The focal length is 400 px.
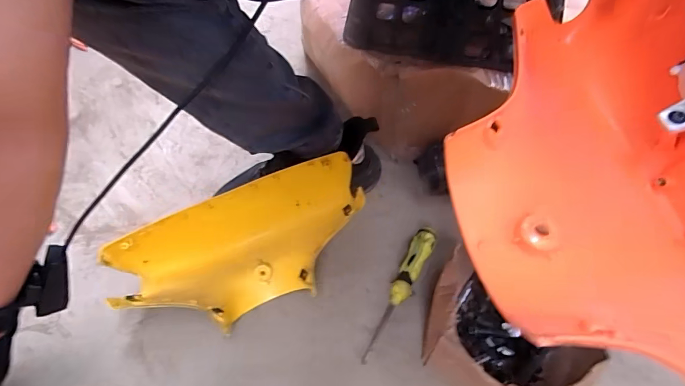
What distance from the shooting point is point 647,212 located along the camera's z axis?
0.844ft

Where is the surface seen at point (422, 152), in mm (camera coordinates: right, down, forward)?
(131, -66, 660)

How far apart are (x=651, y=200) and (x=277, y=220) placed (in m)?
0.423

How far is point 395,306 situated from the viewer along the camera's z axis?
0.519m

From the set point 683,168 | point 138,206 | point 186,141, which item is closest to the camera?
point 683,168

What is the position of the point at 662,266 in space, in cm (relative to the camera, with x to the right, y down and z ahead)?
(19.8, 4.6, 24.9)

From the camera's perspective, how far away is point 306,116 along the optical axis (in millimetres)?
485

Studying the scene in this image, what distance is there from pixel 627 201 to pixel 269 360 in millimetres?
404

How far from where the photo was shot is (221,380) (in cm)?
46.7

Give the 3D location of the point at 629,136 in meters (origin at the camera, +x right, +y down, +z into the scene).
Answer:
(0.189, -0.037, 0.264)

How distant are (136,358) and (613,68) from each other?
1.836 ft

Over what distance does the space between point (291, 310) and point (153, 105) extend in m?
0.501

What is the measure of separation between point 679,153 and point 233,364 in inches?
18.40

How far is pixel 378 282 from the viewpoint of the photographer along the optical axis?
0.561 m

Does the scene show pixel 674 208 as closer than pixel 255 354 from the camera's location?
Yes

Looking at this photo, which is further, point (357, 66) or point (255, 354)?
point (357, 66)

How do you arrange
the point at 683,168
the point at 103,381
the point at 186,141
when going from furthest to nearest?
1. the point at 186,141
2. the point at 103,381
3. the point at 683,168

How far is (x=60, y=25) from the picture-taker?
9.65 inches

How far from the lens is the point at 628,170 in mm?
266

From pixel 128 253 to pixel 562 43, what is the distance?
0.495 metres

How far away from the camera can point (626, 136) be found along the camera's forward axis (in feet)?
0.872

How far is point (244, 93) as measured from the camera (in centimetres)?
41.1

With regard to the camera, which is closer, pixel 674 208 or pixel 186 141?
pixel 674 208
